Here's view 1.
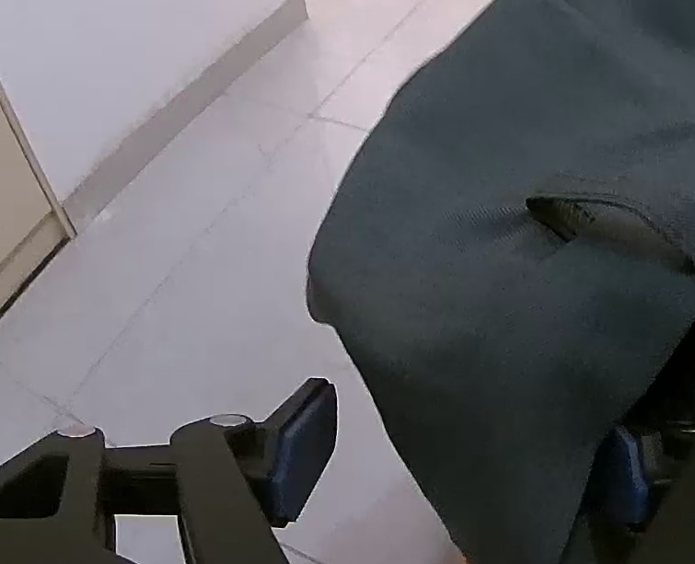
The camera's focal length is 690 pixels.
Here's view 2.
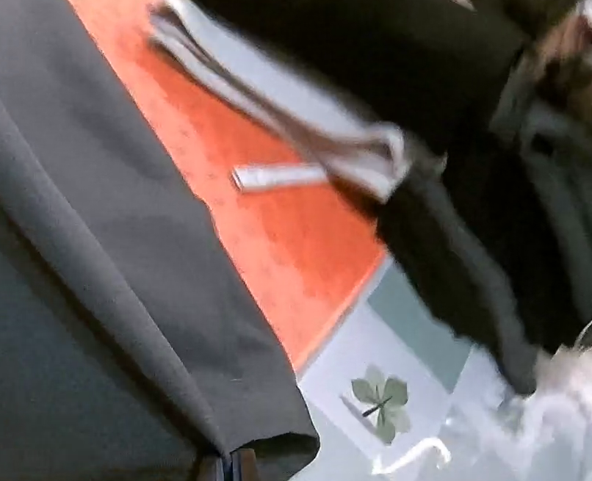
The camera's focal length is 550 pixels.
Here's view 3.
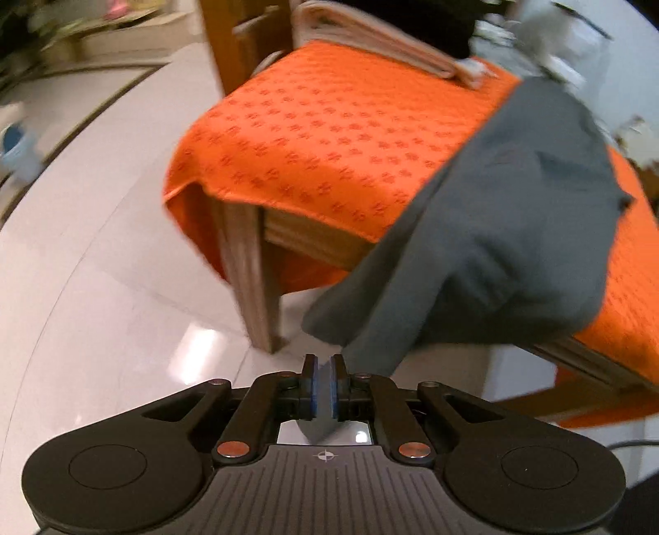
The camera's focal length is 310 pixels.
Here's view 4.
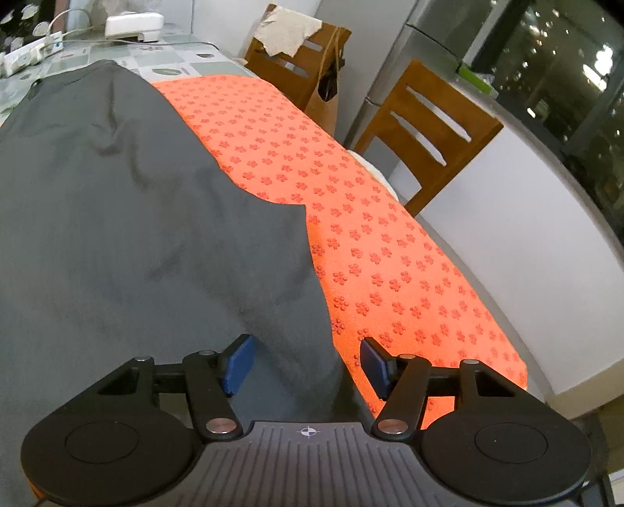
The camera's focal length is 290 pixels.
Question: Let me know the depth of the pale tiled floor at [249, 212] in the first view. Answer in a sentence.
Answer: I'd estimate 1.27 meters.

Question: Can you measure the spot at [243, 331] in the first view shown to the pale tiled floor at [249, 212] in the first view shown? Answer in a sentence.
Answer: The distance is about 0.27 meters.

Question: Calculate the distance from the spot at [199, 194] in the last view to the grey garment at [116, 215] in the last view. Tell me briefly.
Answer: Just about 0.06 meters.

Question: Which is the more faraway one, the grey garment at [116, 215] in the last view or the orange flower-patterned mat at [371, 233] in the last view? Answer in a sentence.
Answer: The orange flower-patterned mat is the more distant one.

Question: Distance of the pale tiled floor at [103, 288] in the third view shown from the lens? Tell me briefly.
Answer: Roughly 0.90 meters from the viewpoint.

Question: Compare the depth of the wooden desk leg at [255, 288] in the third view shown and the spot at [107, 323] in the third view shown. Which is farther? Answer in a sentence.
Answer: The spot at [107, 323] in the third view shown lies farther out.

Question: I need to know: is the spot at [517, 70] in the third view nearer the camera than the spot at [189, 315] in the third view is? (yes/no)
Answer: Yes.

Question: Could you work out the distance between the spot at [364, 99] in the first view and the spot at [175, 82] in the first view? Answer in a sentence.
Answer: They're about 0.41 meters apart.

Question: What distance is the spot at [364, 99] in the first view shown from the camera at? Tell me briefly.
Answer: Estimated at 1.44 meters.

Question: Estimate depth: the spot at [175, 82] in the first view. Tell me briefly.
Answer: Maybe 1.38 meters.

